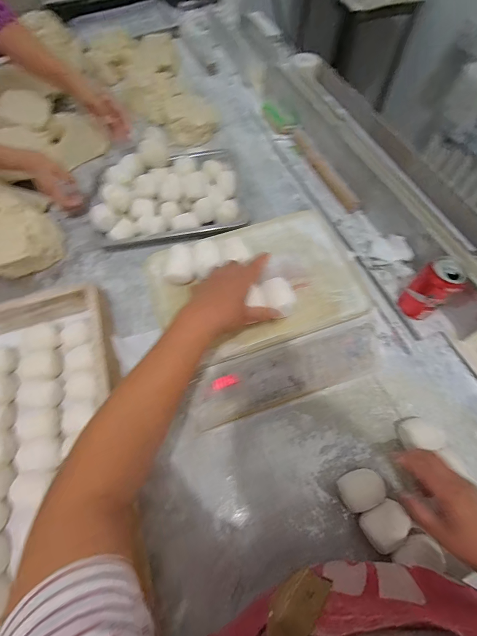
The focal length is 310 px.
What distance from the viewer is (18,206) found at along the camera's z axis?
0.680m

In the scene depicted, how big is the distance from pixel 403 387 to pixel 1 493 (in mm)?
644

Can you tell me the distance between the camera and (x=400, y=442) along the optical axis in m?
0.486

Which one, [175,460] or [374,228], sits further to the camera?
[374,228]

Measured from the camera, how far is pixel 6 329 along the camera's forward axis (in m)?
0.622

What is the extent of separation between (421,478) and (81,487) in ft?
1.255

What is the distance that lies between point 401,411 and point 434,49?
56.91 inches

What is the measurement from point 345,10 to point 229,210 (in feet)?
4.306

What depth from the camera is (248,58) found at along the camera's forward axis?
103.1 centimetres

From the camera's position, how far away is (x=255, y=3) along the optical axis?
1698mm

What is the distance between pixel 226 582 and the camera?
0.423 metres

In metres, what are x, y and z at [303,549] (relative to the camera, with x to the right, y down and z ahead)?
(0.091, 0.322, 0.433)

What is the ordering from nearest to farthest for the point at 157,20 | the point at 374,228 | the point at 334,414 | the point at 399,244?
1. the point at 334,414
2. the point at 399,244
3. the point at 374,228
4. the point at 157,20

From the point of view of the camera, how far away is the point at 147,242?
68.8 cm

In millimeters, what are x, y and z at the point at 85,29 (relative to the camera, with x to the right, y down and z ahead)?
(-531, -1004, 1082)

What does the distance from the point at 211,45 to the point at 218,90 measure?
0.797 feet

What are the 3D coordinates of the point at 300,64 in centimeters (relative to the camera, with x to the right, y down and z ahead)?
(16.8, -69.3, 85.0)

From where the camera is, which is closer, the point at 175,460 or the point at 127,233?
the point at 175,460

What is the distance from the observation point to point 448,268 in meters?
0.502

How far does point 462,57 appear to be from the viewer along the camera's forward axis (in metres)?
1.132

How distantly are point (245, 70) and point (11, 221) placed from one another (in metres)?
0.847

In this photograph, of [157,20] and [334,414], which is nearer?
[334,414]

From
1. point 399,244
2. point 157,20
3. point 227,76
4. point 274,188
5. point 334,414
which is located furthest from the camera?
point 157,20
